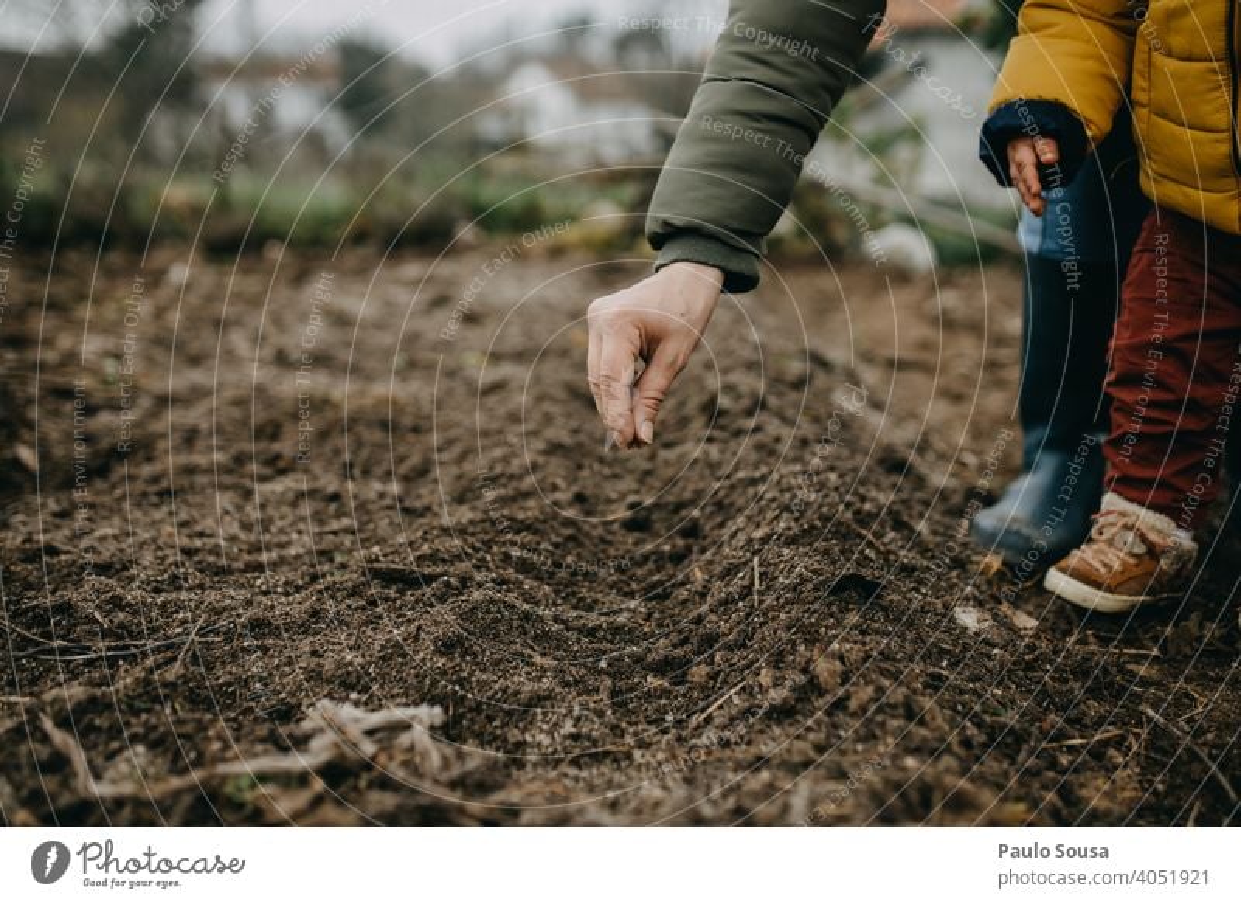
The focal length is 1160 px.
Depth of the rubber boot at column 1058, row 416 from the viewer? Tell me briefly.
About 128.3 cm from the camera.
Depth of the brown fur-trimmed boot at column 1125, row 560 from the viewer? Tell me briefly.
About 108.4 cm from the camera.
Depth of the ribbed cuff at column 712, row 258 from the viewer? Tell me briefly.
About 95.4 cm from the camera.
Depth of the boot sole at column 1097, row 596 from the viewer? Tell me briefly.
About 108.3 cm from the camera.
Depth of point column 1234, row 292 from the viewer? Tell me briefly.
About 104.7 cm from the camera.
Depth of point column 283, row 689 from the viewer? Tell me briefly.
About 92.3 cm from the camera.
